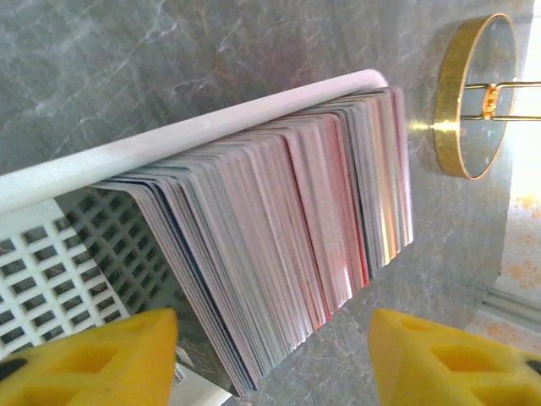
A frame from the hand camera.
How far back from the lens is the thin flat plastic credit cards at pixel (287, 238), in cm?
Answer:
around 11.4 centimeters
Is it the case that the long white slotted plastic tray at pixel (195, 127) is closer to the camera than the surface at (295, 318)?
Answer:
yep
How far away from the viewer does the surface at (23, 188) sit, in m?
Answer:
around 0.075 meters
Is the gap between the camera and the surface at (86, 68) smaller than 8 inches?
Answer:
yep
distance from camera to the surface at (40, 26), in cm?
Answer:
around 10.3 centimeters
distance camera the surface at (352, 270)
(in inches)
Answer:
around 5.8 inches
